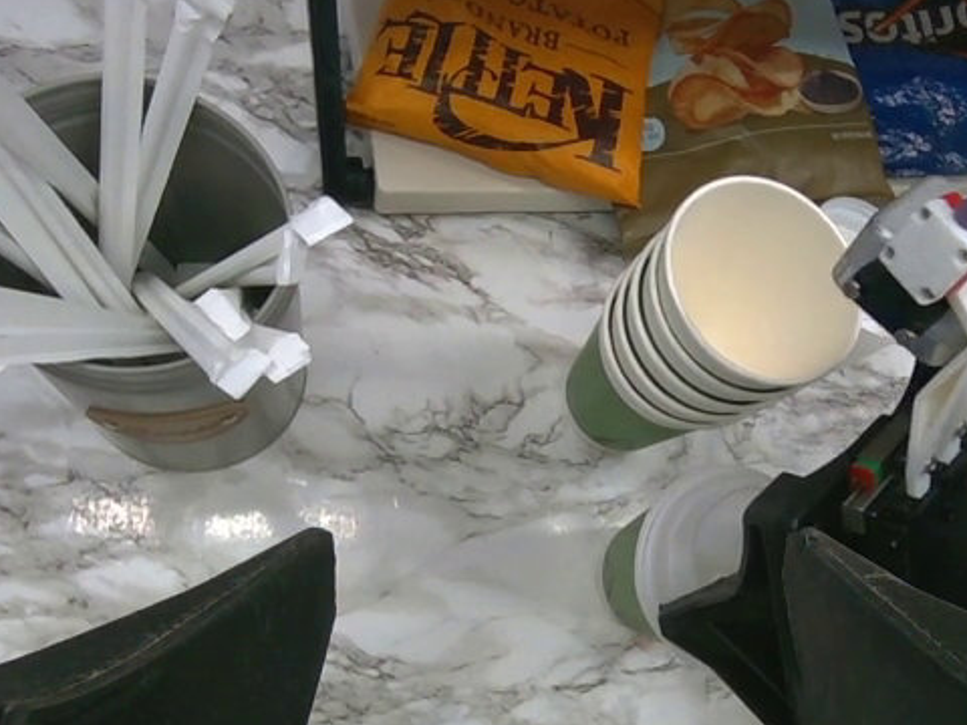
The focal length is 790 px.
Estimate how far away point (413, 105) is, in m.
0.408
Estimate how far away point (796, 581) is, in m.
0.145
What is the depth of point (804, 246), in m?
0.328
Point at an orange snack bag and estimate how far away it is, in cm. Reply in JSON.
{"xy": [510, 63], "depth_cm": 42.2}
